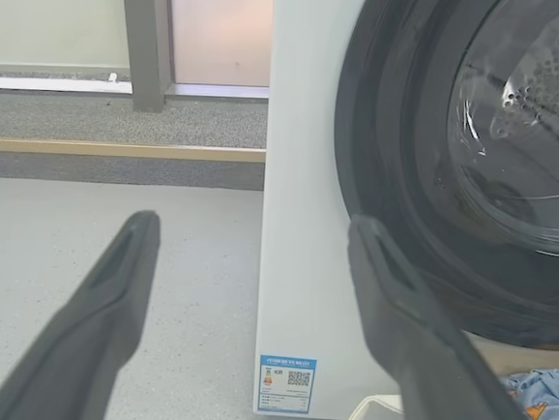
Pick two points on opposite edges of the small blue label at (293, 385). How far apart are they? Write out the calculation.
Physical size ≈ 6.4 cm
Endpoints: (258, 382), (313, 387)
Size in pixels = √((313 − 258)² + (387 − 382)²) = 55 px
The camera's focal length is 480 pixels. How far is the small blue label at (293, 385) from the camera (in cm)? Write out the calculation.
Depth = focal length × physical size / size in pixels = 480 × 6.4 / 55 = 55.9 cm
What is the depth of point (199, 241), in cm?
92.5
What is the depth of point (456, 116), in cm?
39.9
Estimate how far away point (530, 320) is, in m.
0.43
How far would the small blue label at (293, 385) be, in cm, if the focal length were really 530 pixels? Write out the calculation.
Depth = focal length × physical size / size in pixels = 530 × 6.4 / 55 = 61.7 cm
